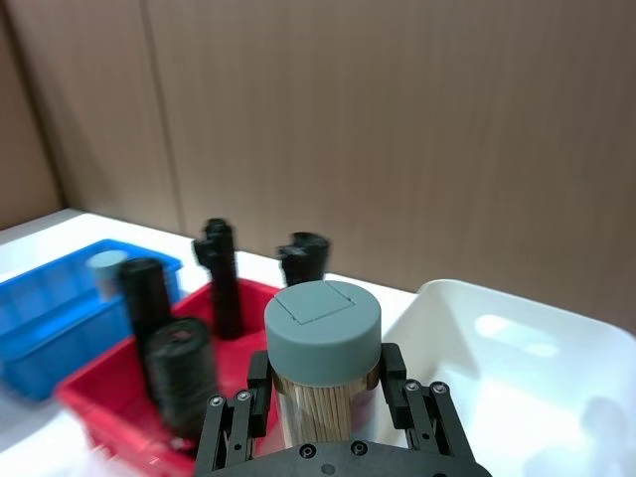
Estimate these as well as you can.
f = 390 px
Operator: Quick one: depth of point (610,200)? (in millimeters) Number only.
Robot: 457
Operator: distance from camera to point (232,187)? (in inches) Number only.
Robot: 28.0
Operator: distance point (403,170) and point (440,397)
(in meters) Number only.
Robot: 0.456
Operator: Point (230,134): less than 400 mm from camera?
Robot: Nope
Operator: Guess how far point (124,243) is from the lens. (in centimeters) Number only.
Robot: 62.3
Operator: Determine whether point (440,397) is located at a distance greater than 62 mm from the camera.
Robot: Yep
